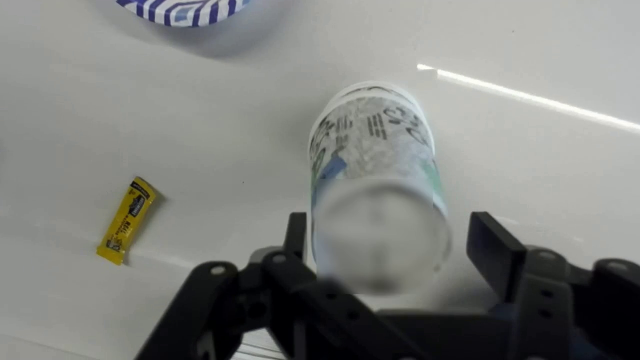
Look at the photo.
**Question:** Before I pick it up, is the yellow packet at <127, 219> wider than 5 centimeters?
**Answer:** nope

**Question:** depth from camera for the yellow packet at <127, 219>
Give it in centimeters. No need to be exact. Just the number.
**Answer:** 36

